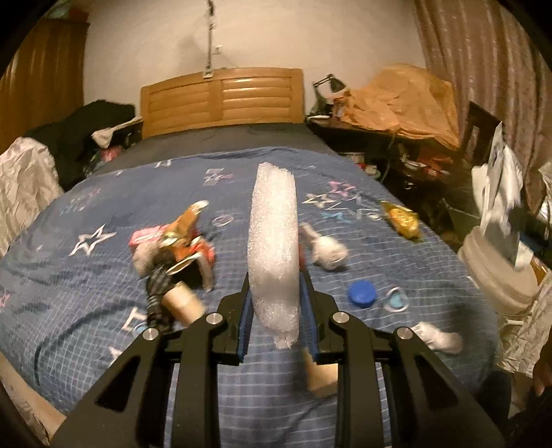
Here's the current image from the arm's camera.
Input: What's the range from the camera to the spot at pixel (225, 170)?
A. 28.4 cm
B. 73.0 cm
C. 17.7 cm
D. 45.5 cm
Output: B
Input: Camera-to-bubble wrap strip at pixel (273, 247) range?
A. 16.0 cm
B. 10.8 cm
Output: B
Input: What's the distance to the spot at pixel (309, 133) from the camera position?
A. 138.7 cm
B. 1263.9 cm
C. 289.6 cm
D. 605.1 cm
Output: A
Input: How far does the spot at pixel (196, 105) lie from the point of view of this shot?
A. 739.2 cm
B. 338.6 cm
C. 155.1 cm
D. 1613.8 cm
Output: C
